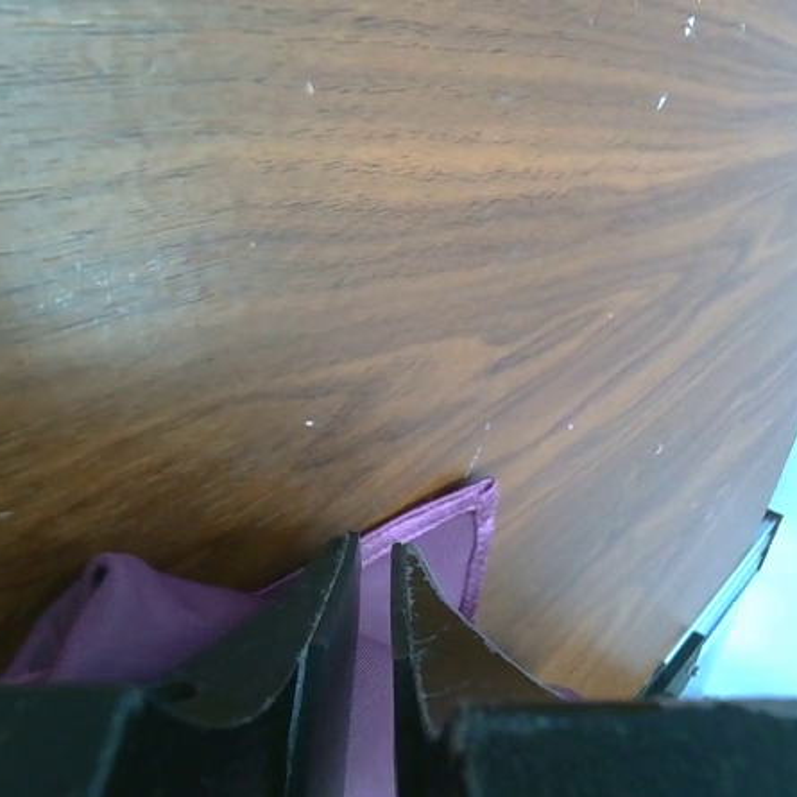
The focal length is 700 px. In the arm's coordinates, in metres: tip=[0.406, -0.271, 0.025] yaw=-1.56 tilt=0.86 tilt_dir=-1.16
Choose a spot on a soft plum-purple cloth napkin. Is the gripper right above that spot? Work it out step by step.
Soft plum-purple cloth napkin: pixel (128, 622)
Spot straight below the gripper: (338, 527)
Offset right in the picture ≈ -0.054 m
Offset up in the picture ≈ 0.021 m (as if seen from straight overhead; perspective puts the point's pixel below the landing spot)
Picture right, in the arm's axes = (cos(yaw), sin(yaw)) = (cos(-1.56), sin(-1.56)) = (0.011, -1.000)
Picture up, in the arm's axes = (-sin(yaw), cos(yaw)) = (1.000, 0.011)
Move = offset right × picture right + offset up × picture up = -0.054 × (0.011, -1.000) + 0.021 × (1.000, 0.011) = (0.020, 0.054) m
Target = tip + move = (0.406, -0.271) + (0.020, 0.054) = (0.426, -0.217) m
Length of the move = √(0.020² + 0.054²) = 0.058 m
Lined up (within 0.02 m)? 0.058 ≥ 0.02, so no
